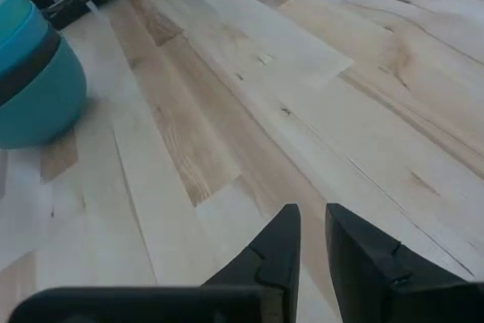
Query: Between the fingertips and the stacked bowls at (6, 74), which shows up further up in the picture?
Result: the stacked bowls at (6, 74)
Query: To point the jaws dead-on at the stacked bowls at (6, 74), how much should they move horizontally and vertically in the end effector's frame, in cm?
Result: left: 25.8 cm, up: 2.1 cm
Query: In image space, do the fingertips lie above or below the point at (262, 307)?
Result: above
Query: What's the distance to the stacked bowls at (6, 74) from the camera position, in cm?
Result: 29.9 cm
